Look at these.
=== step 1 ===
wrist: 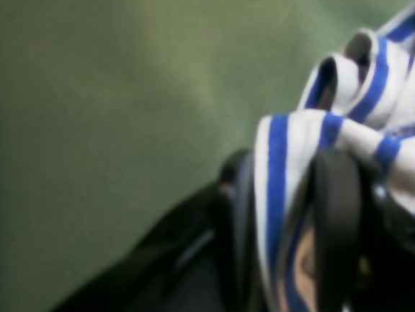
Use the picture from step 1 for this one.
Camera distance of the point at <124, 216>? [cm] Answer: 15.4 cm
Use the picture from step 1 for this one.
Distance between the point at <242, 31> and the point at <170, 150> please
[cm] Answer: 6.0 cm
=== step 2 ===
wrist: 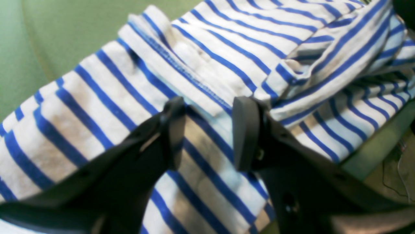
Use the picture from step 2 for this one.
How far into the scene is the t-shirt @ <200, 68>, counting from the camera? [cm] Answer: 15.2 cm
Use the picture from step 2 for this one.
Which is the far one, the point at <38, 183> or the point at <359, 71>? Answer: the point at <359, 71>
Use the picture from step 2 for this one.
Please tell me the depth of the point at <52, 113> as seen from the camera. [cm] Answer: 13.1 cm
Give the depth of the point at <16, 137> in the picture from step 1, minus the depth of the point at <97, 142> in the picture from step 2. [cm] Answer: 3.5 cm
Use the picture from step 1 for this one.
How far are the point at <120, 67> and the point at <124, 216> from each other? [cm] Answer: 6.3 cm
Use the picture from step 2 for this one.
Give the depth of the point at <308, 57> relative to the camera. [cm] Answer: 16.0 cm
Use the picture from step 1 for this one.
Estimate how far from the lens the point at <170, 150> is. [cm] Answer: 16.0 cm
